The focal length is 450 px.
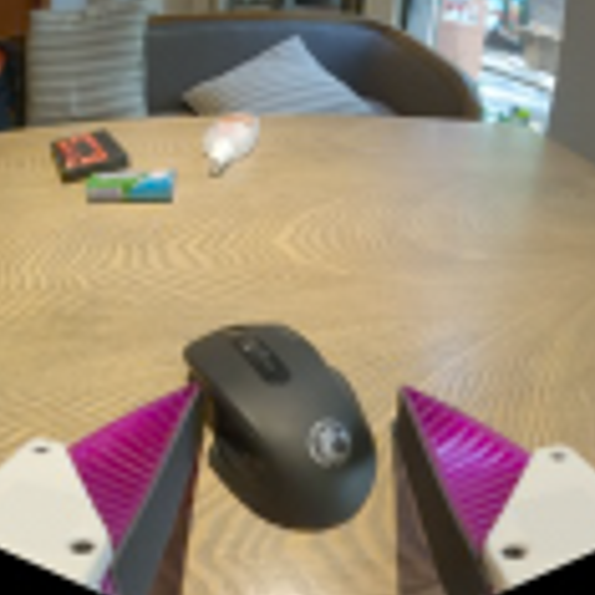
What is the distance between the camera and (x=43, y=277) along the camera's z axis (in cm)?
29.4

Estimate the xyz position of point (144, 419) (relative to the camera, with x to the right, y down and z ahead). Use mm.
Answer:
(-48, 40, 133)

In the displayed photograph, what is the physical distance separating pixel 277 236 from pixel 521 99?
5.064 feet

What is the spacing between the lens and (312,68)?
4.177 ft

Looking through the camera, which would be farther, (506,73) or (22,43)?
(506,73)

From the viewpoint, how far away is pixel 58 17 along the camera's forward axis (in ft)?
3.502

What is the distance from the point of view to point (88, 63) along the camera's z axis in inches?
45.37

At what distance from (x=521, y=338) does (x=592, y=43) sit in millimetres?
1033

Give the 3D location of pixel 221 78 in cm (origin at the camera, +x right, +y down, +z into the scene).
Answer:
(-24.7, -68.8, 128.2)

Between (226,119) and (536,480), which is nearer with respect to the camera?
(536,480)

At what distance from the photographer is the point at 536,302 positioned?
0.971ft

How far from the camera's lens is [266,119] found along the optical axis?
23.99 inches

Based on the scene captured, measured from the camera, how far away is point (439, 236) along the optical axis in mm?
366

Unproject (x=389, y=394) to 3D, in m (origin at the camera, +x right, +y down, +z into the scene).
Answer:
(0.048, 0.053, 0.232)

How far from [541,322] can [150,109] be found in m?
1.414

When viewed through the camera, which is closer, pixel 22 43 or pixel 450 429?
pixel 450 429

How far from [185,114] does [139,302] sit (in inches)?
48.39

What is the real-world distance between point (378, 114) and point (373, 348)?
118.9 cm

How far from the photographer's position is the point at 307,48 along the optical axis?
4.464ft

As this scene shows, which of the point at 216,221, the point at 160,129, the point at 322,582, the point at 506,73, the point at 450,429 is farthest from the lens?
the point at 506,73

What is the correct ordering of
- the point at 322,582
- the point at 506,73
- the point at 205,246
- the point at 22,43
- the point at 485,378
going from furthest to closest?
the point at 506,73, the point at 22,43, the point at 205,246, the point at 485,378, the point at 322,582

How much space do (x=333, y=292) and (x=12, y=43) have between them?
62.18 inches

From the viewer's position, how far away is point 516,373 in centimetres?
24.1
